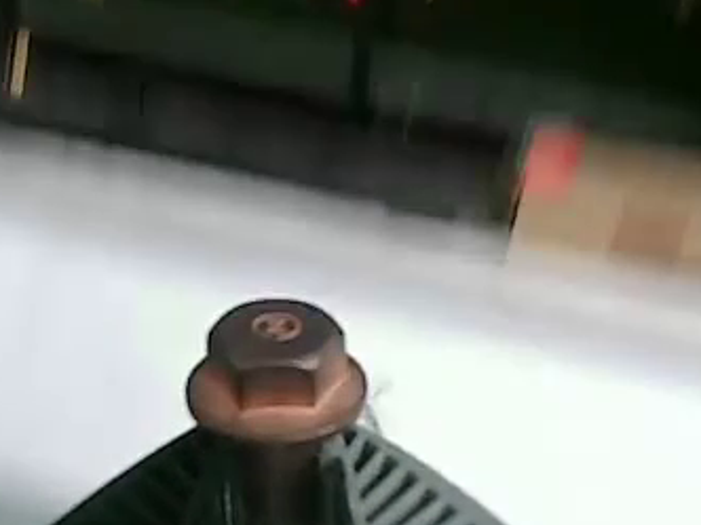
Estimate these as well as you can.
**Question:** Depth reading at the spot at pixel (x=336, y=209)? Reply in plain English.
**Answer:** The camera is 69.7 cm from the spot at pixel (x=336, y=209).

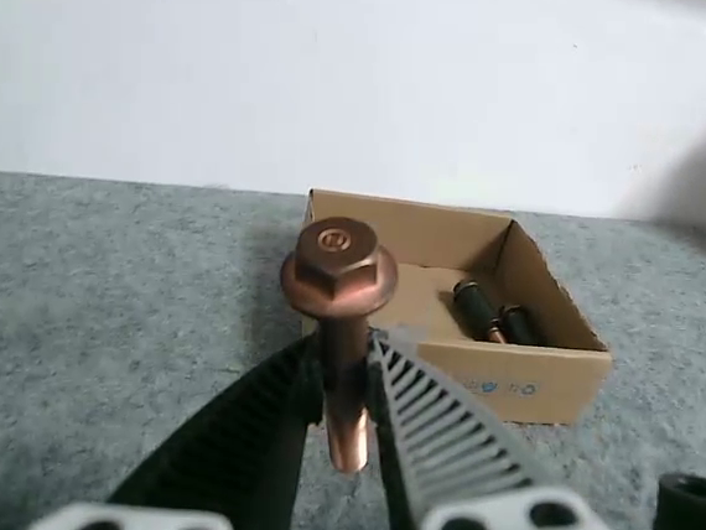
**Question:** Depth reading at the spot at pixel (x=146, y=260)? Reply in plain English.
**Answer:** The camera is 35.9 cm from the spot at pixel (x=146, y=260).

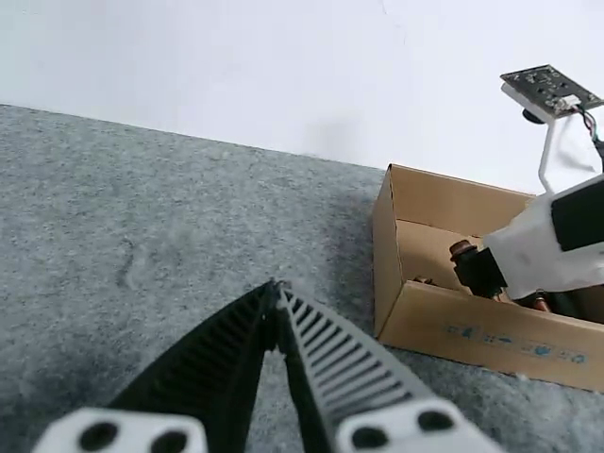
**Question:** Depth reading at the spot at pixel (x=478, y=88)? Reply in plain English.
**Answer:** The camera is 40.8 cm from the spot at pixel (x=478, y=88).

